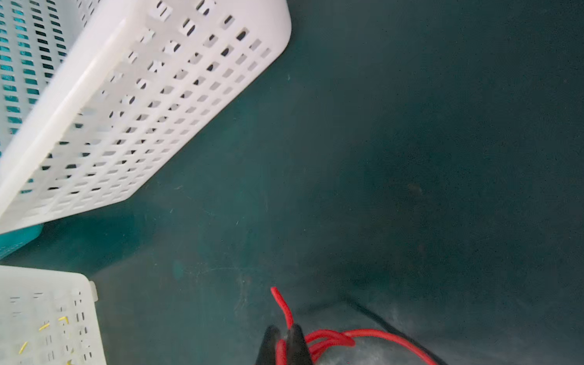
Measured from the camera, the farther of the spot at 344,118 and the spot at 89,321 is the spot at 89,321.
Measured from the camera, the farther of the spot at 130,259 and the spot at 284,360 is the spot at 130,259.
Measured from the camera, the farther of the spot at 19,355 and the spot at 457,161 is the spot at 19,355.
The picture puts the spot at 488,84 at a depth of 0.120 meters.
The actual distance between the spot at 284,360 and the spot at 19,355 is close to 0.212 meters.
